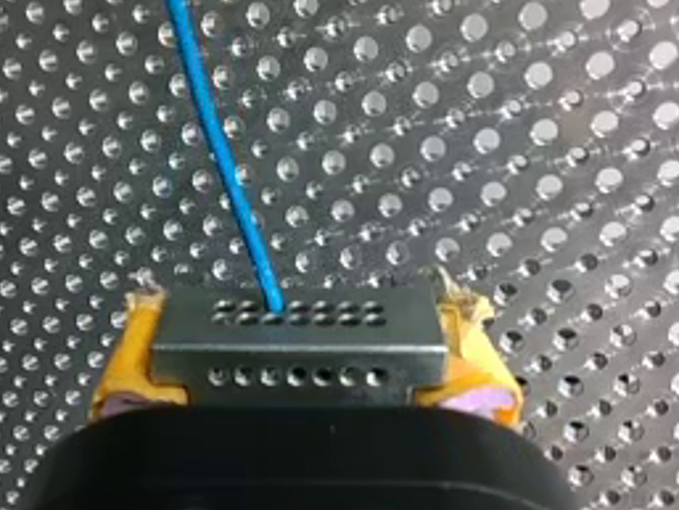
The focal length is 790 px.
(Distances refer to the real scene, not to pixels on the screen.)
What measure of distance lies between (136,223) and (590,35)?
8.47 inches

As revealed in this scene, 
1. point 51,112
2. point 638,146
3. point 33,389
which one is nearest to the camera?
point 638,146

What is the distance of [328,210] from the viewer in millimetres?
348

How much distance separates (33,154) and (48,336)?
97 millimetres

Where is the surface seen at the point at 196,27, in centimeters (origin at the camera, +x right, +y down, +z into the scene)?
(-6.1, -9.7, 34.4)

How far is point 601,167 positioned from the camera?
31.0cm

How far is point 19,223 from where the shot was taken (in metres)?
0.400

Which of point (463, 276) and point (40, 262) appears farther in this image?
point (40, 262)

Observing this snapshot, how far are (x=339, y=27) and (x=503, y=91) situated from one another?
0.070 meters

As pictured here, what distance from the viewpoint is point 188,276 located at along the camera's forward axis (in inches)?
14.91

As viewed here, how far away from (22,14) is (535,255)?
254 millimetres

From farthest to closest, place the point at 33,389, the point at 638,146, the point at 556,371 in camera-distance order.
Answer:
1. the point at 33,389
2. the point at 556,371
3. the point at 638,146

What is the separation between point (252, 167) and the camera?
354 mm

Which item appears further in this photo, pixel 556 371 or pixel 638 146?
pixel 556 371

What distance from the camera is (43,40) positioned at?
0.367 meters

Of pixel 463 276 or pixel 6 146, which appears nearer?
pixel 463 276

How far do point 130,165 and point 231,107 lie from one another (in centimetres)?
6.0

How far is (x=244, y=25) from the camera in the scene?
0.337 metres

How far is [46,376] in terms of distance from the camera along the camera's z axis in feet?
1.387

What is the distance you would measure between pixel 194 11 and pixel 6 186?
0.449ft

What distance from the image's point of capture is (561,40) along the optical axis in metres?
0.302

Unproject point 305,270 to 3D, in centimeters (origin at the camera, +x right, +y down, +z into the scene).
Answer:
(-1.6, 0.7, 36.0)

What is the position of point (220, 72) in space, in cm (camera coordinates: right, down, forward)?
(-5.2, -7.9, 34.6)
